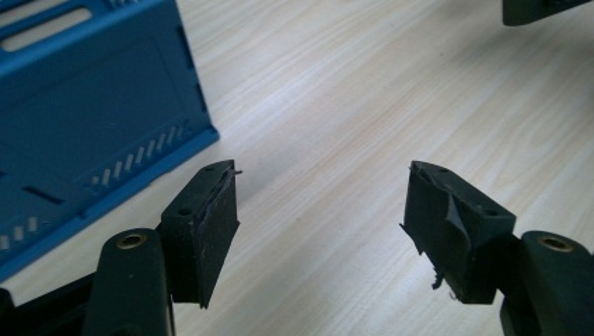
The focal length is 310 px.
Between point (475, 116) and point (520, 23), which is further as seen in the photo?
point (475, 116)

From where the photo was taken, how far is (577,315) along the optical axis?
0.048 m

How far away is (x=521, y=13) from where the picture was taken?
0.565 ft

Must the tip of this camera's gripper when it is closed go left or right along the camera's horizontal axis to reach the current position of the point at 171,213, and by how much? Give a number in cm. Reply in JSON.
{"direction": "left", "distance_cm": 3.9}

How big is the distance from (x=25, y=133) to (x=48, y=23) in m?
0.161

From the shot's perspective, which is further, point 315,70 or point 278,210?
point 315,70

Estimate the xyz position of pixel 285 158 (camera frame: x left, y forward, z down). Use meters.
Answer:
(0.007, 0.188, -0.006)

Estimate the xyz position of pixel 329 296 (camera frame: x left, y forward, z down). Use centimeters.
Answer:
(-1.7, 16.0, 6.7)

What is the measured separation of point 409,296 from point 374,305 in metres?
0.020

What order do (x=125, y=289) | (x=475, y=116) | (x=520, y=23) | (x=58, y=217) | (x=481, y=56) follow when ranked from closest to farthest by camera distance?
(x=125, y=289), (x=58, y=217), (x=520, y=23), (x=475, y=116), (x=481, y=56)

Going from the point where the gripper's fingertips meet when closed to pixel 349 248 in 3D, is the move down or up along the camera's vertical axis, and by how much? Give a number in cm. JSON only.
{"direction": "down", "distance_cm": 3.7}

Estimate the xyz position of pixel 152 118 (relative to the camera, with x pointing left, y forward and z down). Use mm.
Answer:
(70, 146, -24)

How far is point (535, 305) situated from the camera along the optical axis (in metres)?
0.055

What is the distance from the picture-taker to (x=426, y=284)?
166 millimetres

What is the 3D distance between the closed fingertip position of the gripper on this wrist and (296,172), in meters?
0.072

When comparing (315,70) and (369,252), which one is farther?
(315,70)

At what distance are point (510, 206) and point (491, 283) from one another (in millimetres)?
145

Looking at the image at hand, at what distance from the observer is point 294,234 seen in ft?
0.560

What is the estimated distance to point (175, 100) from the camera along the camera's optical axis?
0.487 ft

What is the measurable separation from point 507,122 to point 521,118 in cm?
1.3

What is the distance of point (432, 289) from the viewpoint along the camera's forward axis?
6.50 inches

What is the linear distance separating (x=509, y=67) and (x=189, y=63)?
23.6 cm

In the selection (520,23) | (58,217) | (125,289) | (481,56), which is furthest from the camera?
(481,56)

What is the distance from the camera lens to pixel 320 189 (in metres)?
0.182

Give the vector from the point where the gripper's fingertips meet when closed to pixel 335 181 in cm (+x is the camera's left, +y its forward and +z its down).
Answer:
(-1.4, 7.2, 0.0)

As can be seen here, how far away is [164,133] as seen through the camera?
161mm

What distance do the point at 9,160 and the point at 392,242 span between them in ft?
0.581
